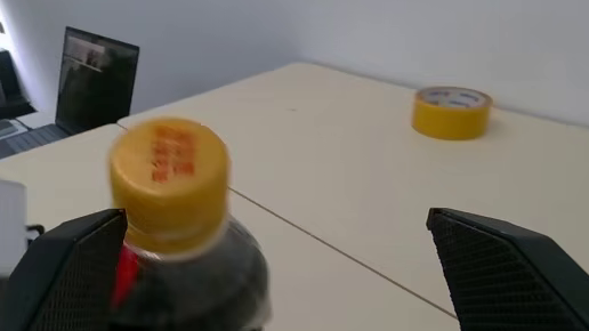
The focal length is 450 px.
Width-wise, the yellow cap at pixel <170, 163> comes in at 3 centimeters.
